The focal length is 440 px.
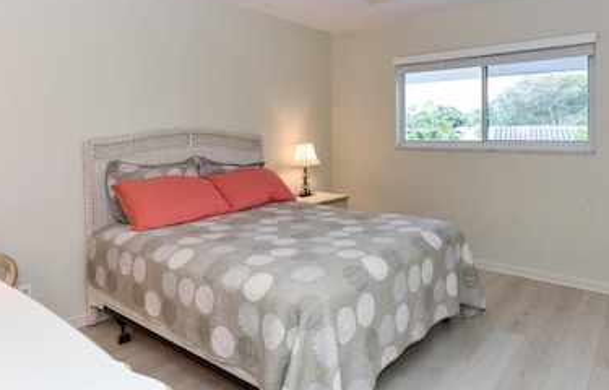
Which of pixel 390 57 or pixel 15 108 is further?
pixel 390 57

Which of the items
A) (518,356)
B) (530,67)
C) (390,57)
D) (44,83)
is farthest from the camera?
(390,57)

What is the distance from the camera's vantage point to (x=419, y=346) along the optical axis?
248 cm

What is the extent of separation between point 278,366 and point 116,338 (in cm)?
149

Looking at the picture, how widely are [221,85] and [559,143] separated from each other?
109 inches

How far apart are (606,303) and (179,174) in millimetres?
3129

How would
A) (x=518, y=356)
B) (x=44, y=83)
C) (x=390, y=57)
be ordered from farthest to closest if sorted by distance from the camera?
(x=390, y=57) → (x=44, y=83) → (x=518, y=356)

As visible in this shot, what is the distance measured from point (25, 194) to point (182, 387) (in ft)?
4.79

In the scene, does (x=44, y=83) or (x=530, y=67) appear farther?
(x=530, y=67)

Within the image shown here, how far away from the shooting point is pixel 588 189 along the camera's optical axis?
3.07 meters

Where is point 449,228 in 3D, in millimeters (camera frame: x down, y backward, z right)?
(193, -2563, 882)

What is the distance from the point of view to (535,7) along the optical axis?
10.2 ft

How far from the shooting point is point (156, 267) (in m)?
2.30

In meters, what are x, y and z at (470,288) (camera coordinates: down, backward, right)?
(0.57, -2.64, 1.03)

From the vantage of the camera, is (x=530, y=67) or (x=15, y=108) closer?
(x=15, y=108)

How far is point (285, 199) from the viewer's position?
355 cm

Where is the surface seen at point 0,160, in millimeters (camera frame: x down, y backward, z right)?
(-213, -2629, -1655)

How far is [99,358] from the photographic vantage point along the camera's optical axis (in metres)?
1.02

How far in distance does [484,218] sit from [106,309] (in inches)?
114

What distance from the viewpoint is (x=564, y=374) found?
6.97 feet

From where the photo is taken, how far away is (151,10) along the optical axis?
3.12 metres

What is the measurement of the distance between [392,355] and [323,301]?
1.85 ft

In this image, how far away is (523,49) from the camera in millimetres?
3187
